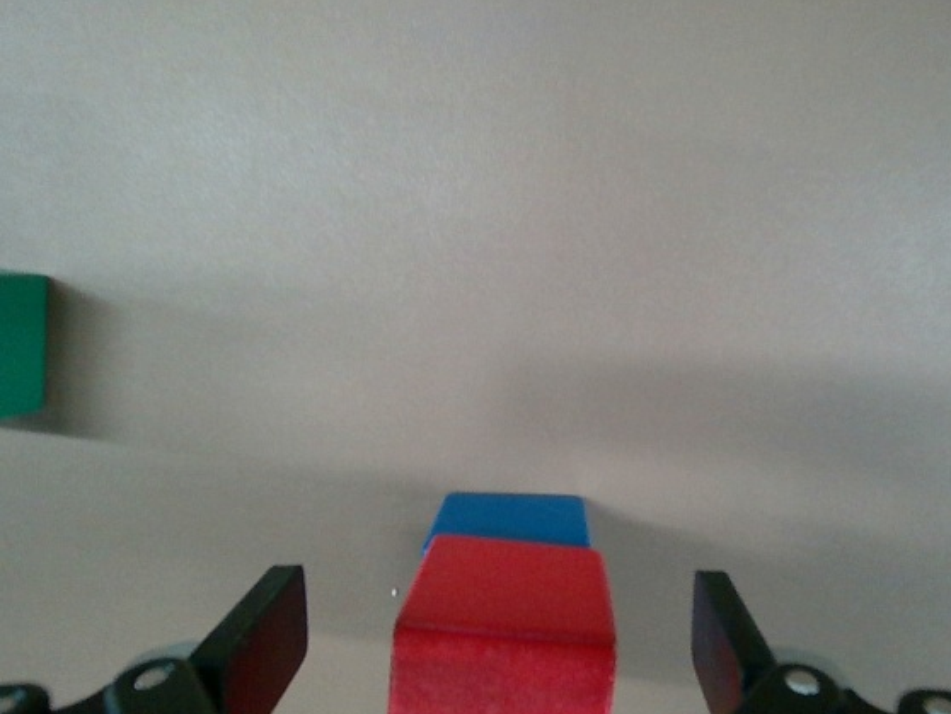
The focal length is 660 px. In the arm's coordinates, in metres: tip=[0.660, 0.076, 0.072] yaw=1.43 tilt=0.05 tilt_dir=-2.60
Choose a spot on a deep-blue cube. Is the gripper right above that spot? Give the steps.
Deep-blue cube: pixel (508, 520)
Going straight down, the gripper lands at: (506, 586)
Error right in the image ≈ -0.004 m
Error up in the image ≈ -0.001 m
Image right, in the arm's axes = (cos(yaw), sin(yaw)) = (cos(1.43), sin(1.43)) = (0.140, 0.990)
Image up, in the arm's axes = (-sin(yaw), cos(yaw)) = (-0.990, 0.140)
Move = error right × image right + error up × image up = -0.004 × (0.140, 0.990) + (-0.001) × (-0.990, 0.140) = (0.000, -0.004) m
Goal = tip + move = (0.660, 0.076) + (0.000, -0.004) = (0.660, 0.072) m
Distance to move = √(0.000² + (-0.004)²) = 0.004 m
Lined up (within 0.02 m)? 0.004 < 0.02, so yes
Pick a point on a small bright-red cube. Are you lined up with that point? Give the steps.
Small bright-red cube: pixel (505, 650)
Going straight down, the gripper lands at: (506, 586)
Error right in the image ≈ 0.001 m
Error up in the image ≈ -0.006 m
Image right, in the arm's axes = (cos(yaw), sin(yaw)) = (cos(1.43), sin(1.43)) = (0.140, 0.990)
Image up, in the arm's axes = (-sin(yaw), cos(yaw)) = (-0.990, 0.140)
Move = error right × image right + error up × image up = 0.001 × (0.140, 0.990) + (-0.006) × (-0.990, 0.140) = (0.006, 0.000) m
Goal = tip + move = (0.660, 0.076) + (0.006, 0.000) = (0.666, 0.076) m
Distance to move = √(0.006² + 0.000²) = 0.006 m
Lined up (within 0.02 m)? 0.006 < 0.02, so yes
